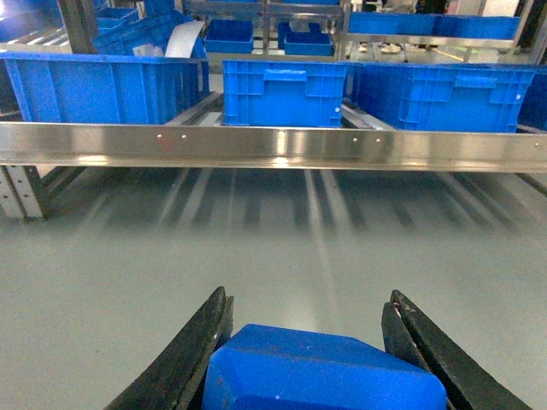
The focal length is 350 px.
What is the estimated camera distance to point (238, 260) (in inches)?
39.12

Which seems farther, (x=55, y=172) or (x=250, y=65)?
(x=55, y=172)

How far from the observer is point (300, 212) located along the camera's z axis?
47.95 inches

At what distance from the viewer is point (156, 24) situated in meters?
1.207

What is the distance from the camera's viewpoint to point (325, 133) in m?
0.834

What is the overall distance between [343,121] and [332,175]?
48.4 centimetres

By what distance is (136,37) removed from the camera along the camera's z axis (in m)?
1.217

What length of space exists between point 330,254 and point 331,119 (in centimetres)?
39.0

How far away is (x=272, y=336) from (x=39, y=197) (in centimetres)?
127.1

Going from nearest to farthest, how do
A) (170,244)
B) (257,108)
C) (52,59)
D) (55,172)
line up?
(52,59)
(257,108)
(170,244)
(55,172)

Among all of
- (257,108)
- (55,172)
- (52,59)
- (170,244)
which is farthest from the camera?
(55,172)

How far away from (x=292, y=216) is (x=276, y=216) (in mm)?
56

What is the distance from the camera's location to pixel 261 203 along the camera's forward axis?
4.150 feet

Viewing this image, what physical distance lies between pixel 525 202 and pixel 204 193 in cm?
123.6

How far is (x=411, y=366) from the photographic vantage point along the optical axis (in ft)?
0.256

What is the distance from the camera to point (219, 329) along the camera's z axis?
82mm

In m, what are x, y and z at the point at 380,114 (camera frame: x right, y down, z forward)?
(0.316, -0.317, 1.087)

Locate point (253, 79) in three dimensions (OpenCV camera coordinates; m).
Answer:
(-0.068, -0.336, 0.860)

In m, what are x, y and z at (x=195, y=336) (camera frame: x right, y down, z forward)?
(-0.018, 0.027, 0.074)

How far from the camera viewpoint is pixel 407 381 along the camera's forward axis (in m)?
0.064

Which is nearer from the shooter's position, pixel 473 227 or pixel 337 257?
pixel 337 257

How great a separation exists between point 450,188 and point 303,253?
0.761 metres

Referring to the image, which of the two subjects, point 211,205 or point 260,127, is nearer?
point 260,127
